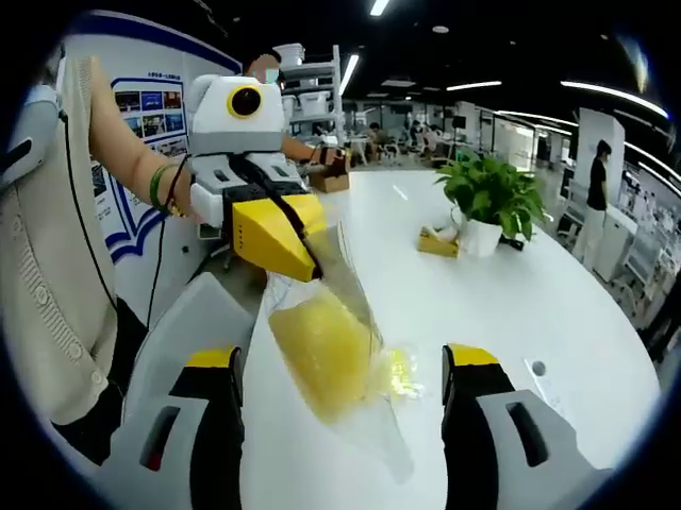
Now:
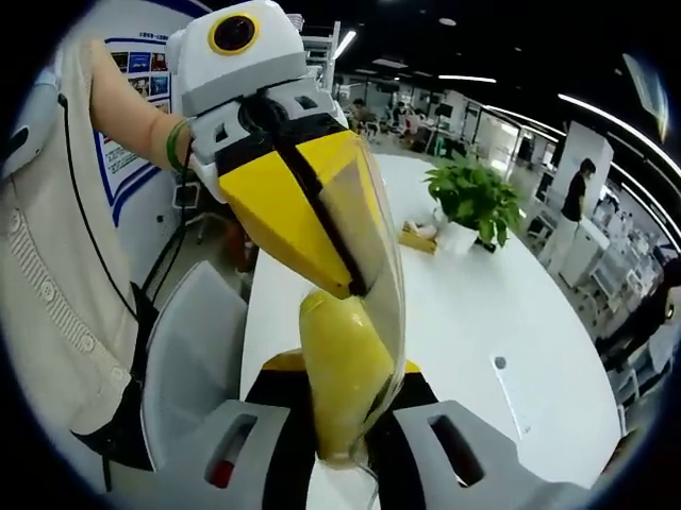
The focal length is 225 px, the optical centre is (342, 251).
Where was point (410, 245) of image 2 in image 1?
[431, 252]
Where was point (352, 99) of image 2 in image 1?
[369, 124]
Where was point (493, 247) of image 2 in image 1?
[520, 244]
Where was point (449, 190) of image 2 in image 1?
[463, 186]
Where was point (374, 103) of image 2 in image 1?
[390, 126]
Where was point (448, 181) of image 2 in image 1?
[462, 177]
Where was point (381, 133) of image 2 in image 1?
[401, 154]
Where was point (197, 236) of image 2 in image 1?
[223, 265]
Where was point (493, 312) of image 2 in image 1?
[527, 313]
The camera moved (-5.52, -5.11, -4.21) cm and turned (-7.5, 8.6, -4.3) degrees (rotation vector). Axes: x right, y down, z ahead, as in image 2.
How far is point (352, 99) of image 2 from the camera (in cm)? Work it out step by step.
Same point in image 1: (369, 124)
Lens distortion: too large to triangulate
Depth ≈ 482.1 cm
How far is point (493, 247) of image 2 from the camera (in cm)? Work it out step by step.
Same point in image 1: (520, 244)
Lens distortion: too large to triangulate
Depth ≈ 78.7 cm
